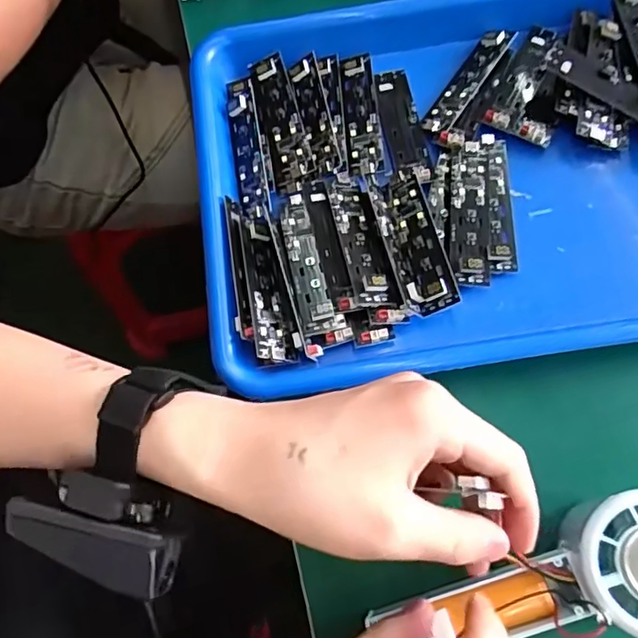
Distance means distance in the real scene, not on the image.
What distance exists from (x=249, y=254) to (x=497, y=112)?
184 millimetres

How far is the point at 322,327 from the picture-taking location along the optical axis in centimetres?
31.4

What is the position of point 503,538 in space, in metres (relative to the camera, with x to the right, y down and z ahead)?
(0.075, 0.090, 0.232)

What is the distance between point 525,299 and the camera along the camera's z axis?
0.33 metres

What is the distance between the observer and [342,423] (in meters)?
0.22

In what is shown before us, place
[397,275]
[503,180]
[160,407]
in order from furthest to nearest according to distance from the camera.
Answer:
[503,180]
[397,275]
[160,407]

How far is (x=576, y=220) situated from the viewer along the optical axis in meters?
0.34

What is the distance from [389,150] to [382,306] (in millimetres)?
114

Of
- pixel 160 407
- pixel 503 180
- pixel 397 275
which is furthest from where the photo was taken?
pixel 503 180

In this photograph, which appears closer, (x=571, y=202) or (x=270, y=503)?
(x=270, y=503)

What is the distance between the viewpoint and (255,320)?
309 mm

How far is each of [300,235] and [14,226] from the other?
451mm

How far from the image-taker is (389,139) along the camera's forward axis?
36.4 centimetres

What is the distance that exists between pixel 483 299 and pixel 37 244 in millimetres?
701

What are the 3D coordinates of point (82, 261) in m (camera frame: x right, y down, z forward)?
(-0.354, -0.086, 0.851)

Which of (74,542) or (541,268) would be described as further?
(541,268)

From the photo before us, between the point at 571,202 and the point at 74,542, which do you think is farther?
the point at 571,202

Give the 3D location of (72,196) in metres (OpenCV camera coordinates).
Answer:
(-0.264, -0.132, 0.608)

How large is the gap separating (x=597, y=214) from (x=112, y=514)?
314 millimetres

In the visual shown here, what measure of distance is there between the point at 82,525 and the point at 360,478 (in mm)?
115

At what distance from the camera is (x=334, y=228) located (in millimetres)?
334

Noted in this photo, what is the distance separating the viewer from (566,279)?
335 mm

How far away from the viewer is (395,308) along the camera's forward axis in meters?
0.31
